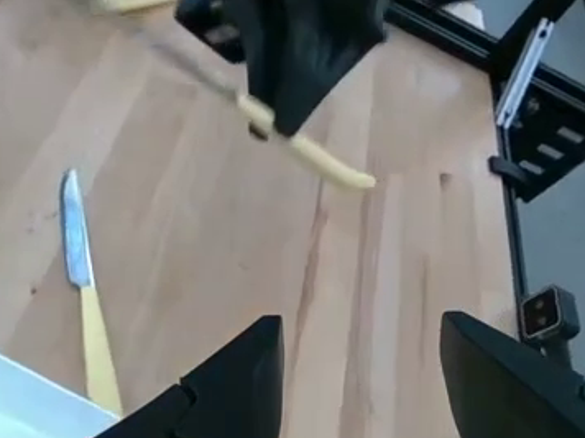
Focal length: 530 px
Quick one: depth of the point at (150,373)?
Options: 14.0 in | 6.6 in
14.0 in

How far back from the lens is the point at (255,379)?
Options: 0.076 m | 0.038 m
0.076 m

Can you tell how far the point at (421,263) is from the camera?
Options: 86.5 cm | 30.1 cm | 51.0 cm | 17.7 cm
51.0 cm

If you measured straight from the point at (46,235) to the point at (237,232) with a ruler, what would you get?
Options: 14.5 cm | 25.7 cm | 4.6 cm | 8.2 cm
14.5 cm

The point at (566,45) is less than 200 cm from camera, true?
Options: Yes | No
No

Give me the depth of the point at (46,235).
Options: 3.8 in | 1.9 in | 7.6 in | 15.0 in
15.0 in

